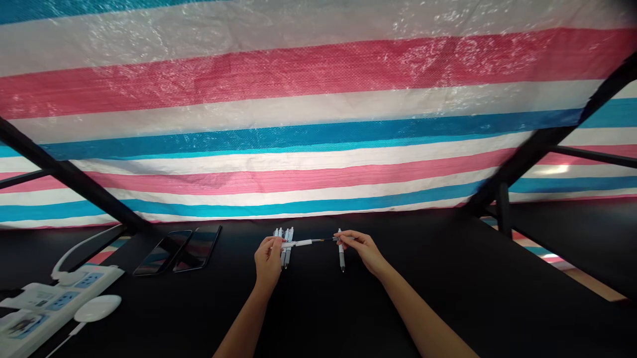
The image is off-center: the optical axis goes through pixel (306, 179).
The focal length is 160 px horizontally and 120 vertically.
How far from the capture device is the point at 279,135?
28.9 centimetres

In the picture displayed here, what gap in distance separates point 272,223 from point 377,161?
0.410m

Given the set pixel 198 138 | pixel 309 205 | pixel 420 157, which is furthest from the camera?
pixel 309 205

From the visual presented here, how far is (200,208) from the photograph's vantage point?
46.2 centimetres

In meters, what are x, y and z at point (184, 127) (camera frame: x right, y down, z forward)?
(-0.225, -0.127, 0.290)

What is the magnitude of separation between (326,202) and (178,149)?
1.243 feet

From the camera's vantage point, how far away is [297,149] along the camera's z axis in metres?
0.321

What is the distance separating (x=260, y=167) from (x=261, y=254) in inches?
9.61

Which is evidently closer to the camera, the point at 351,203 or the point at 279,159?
the point at 279,159

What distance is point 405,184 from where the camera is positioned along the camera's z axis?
1.344 ft

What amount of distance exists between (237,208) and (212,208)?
0.247ft

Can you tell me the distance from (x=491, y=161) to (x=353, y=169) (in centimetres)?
38.7

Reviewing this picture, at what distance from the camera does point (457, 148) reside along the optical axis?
0.353 m

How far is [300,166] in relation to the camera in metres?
0.352

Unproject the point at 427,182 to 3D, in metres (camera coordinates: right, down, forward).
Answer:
(0.329, 0.012, 0.423)

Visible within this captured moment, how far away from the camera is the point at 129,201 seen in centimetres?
49.3

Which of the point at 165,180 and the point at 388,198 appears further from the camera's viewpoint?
the point at 388,198

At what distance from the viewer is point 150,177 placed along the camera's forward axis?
0.366 metres

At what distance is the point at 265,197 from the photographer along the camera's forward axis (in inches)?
15.77

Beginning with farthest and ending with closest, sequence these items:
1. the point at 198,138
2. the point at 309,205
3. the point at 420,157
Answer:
the point at 309,205 → the point at 420,157 → the point at 198,138

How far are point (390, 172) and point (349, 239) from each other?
0.740 feet

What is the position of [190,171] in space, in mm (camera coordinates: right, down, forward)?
(-280, -27, 379)
